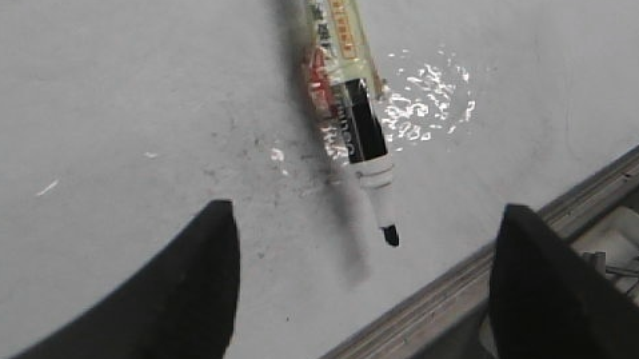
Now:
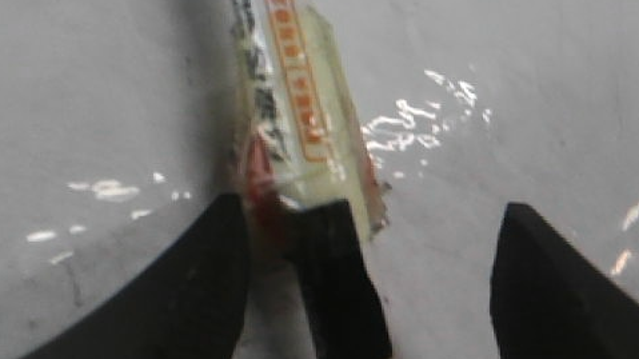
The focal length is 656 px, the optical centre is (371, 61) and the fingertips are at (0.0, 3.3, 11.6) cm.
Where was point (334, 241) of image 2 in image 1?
[358, 97]
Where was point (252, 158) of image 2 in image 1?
[316, 59]
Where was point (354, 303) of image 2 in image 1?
[368, 126]
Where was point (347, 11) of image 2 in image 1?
out of view
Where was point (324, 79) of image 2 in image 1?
[353, 19]
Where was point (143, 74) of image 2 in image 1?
[256, 18]
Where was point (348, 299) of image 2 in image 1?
[364, 124]
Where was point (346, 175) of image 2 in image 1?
[363, 66]
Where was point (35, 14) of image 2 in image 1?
out of view
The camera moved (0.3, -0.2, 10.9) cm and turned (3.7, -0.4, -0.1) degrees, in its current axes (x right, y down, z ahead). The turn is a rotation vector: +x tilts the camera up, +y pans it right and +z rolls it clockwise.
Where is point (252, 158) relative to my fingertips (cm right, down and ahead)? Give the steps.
Same point in image 1: (316, 59)
Lens distortion: small
Corrected for the turn = (316, 59) rotated by (-3.7, 0.4, 0.1) degrees = (320, 101)
Shift in x = 320 - 252 = 68 px
Pixels from centre = 320 - 371 = -51 px
Depth = (focal length * move right - pixels from centre * move ahead) / shift = (656 * 0.3 - (-51) * 10.9) / 68 = (196.8 - (-555.9)) / 68 = 752.7 / 68 = 11.1 cm
Right of the camera = (x - centre x) * depth / focal length = (252 - 371) * 11.1 / 656 = -2.0 cm
Down from the camera = (y - centre y) * depth / focal length = (158 - 61) * 11.1 / 656 = 1.6 cm
From the fingertips = (right, down, depth) - fingertips = (-2.0, 1.6, 11.1) - (0.0, 3.3, 11.6) = (-2.0, -1.7, -0.5) cm
Would the fingertips close on that exact spot? maybe
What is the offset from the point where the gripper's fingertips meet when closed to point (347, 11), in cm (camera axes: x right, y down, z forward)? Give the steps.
Same point in image 1: out of view, so can't triangulate
Depth by eye ~ 16.0 cm
Right of the camera = (x - centre x) * depth / focal length = (347 - 371) * 16.0 / 656 = -0.6 cm
Down from the camera = (y - centre y) * depth / focal length = (11 - 61) * 16.0 / 656 = -1.2 cm
From the fingertips = (right, down, depth) - fingertips = (-0.6, -1.2, 16.0) - (0.0, 3.3, 11.6) = (-0.6, -4.5, 4.4) cm
Would the fingertips close on that exact spot? no
